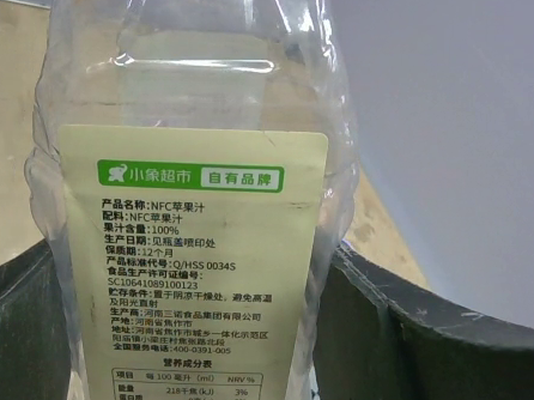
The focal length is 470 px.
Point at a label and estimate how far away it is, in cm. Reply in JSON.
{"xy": [192, 222], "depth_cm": 9.4}
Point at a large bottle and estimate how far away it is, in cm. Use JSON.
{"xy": [192, 25], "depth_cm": 10.0}
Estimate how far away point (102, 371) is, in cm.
11.3
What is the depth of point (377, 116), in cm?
80.9
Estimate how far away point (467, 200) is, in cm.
67.1
